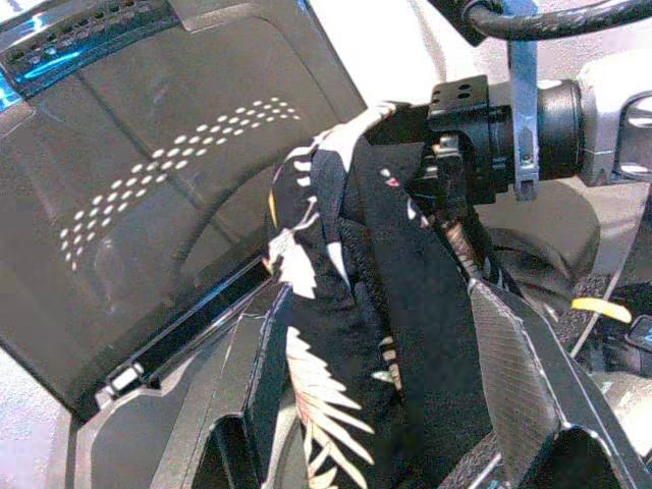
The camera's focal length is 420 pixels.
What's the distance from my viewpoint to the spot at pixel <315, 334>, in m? Roughly 0.194 m.
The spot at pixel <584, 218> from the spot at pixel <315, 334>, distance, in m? Just about 0.236 m.
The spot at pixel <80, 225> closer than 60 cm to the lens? Yep.
